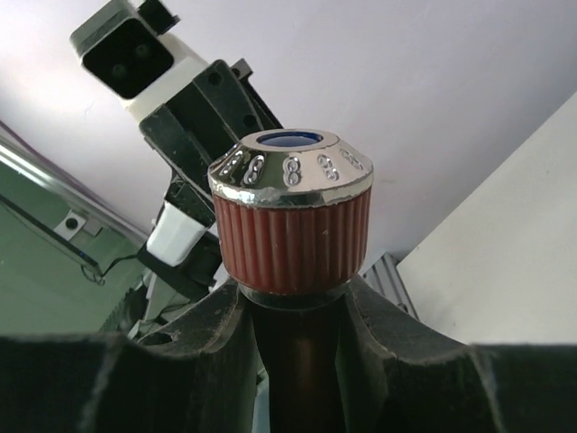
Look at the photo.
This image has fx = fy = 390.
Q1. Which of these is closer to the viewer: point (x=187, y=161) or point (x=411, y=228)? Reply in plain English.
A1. Of point (x=187, y=161) and point (x=411, y=228), the shallower in depth is point (x=187, y=161).

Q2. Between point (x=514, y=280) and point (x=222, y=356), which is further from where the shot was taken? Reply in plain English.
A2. Between point (x=222, y=356) and point (x=514, y=280), the more distant from the lens is point (x=514, y=280).

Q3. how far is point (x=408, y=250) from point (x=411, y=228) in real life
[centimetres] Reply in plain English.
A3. Going straight from point (x=411, y=228) to point (x=408, y=250) covers 5.2 centimetres.

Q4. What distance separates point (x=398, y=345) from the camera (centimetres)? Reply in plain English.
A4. The depth at point (x=398, y=345) is 6.9 centimetres.

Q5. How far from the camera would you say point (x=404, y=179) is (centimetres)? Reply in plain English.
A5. The z-distance from the camera to point (x=404, y=179) is 78.7 centimetres.

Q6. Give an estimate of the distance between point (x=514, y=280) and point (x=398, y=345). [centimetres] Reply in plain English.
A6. A string stretched from point (x=514, y=280) to point (x=398, y=345) would measure 54.1 centimetres.

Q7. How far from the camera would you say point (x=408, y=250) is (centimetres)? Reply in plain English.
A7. The estimated depth of point (x=408, y=250) from the camera is 85.2 centimetres.

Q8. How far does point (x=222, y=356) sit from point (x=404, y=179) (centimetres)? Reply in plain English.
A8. A straight line from point (x=404, y=179) to point (x=222, y=356) would be 77.1 centimetres long.

